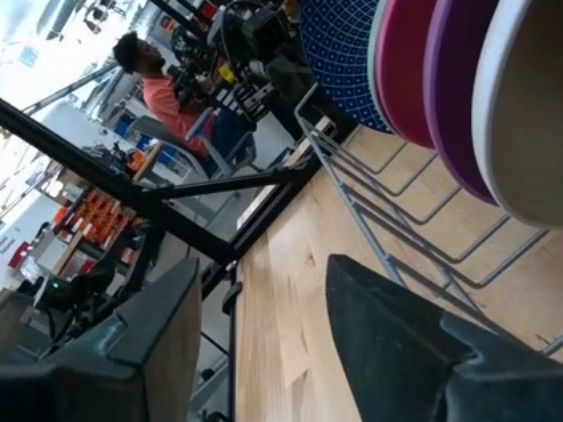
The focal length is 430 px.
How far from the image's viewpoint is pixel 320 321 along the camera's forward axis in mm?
498

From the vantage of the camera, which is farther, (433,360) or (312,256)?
(312,256)

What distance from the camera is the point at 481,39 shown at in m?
0.21

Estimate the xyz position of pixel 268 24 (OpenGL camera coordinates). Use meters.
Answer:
(-0.019, 0.253, -0.585)

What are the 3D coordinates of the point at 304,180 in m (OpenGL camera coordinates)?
(0.038, 0.056, -0.795)

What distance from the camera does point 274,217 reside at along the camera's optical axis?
0.79 meters

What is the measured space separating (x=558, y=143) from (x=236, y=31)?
19.88 inches

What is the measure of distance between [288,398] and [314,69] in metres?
0.33

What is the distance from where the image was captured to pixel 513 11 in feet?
0.57

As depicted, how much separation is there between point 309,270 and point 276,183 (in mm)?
275

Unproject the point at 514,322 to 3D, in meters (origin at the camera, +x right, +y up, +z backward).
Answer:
(0.156, -0.075, -0.316)

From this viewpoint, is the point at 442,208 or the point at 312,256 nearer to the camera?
the point at 442,208

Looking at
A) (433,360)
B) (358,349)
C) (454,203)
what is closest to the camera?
(433,360)

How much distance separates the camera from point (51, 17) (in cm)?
433.3

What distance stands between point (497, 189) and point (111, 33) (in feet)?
16.95

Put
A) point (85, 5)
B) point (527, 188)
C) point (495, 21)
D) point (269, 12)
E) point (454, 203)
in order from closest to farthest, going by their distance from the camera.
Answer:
point (495, 21), point (527, 188), point (454, 203), point (269, 12), point (85, 5)

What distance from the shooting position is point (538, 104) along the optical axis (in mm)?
198

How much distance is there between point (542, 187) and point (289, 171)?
0.60 metres

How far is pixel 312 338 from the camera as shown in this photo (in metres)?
0.49

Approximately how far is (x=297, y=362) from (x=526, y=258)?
0.837ft

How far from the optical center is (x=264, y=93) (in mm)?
609

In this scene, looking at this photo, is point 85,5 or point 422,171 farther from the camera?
point 85,5

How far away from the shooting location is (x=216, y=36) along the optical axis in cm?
62.8
